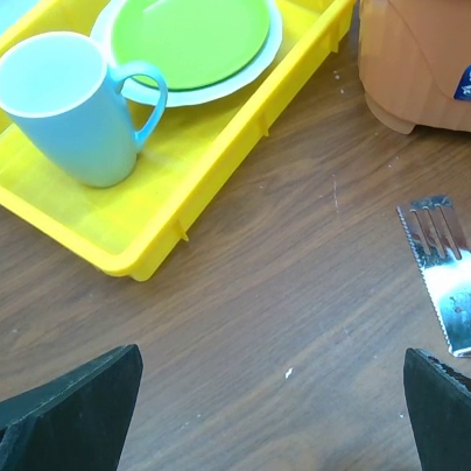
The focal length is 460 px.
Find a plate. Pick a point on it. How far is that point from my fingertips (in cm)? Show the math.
Where the fingertips would meet: pixel (270, 358), depth ≈ 14.8 cm
Plate: pixel (198, 41), depth ≈ 42.0 cm
Ahead = object depth - fingertip depth = 42.0 - 14.8 = 27.2 cm
Right of the fingertips ≈ -8.2 cm
Down from the fingertips ≈ -25.0 cm
Straight-line distance = √(ahead² + right² + down²) = √(27.2² + (-8.2)² + (-25.0)²) = 37.8 cm
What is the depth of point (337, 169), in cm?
41.1
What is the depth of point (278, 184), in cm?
40.7
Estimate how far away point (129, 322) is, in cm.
36.2
